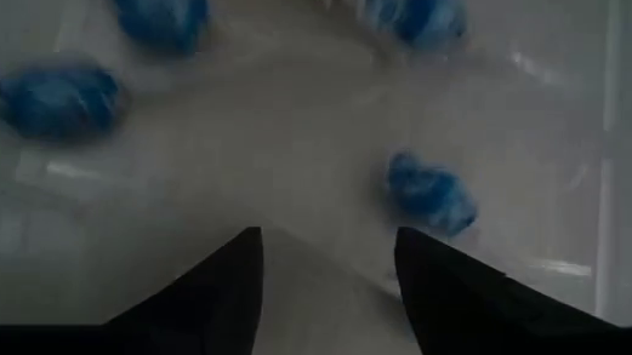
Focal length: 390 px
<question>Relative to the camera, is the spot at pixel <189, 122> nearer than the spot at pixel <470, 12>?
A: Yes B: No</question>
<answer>A: Yes</answer>
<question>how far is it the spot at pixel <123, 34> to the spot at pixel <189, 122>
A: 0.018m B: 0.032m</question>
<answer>B: 0.032m</answer>
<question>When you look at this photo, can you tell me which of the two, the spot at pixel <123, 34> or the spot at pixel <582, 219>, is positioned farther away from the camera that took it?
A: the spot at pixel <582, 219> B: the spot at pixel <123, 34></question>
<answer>A: the spot at pixel <582, 219></answer>
